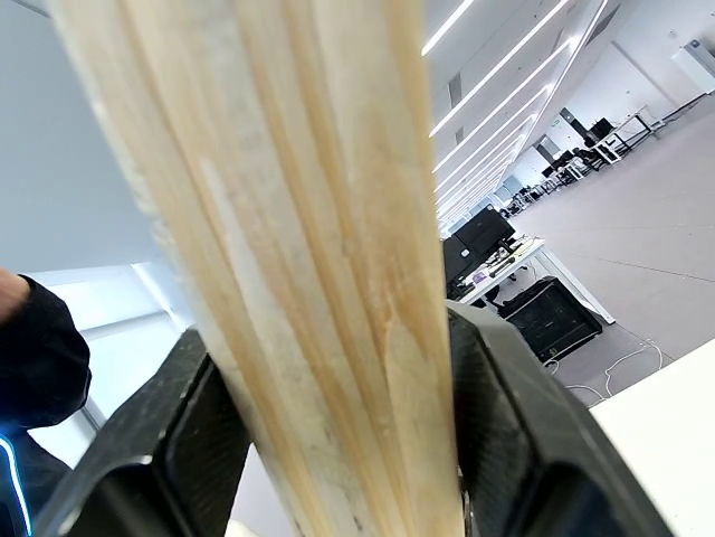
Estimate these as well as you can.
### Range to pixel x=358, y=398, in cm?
6.1

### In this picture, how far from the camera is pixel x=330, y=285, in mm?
55

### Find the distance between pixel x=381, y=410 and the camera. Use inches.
2.4

